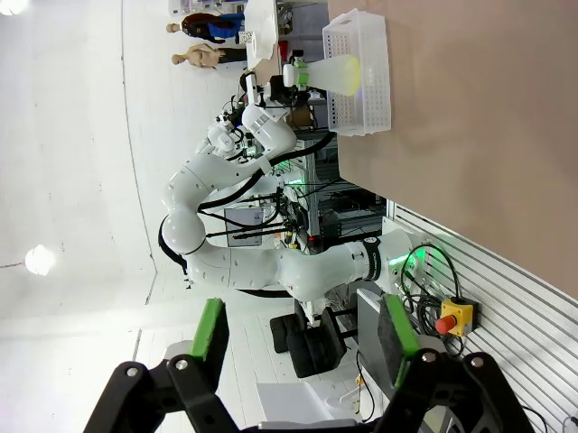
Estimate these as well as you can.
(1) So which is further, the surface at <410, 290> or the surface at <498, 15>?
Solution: the surface at <410, 290>
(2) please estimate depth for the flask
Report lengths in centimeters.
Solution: 71.0 centimeters
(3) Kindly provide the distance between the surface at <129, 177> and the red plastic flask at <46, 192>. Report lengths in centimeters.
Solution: I don't see a red plastic flask.
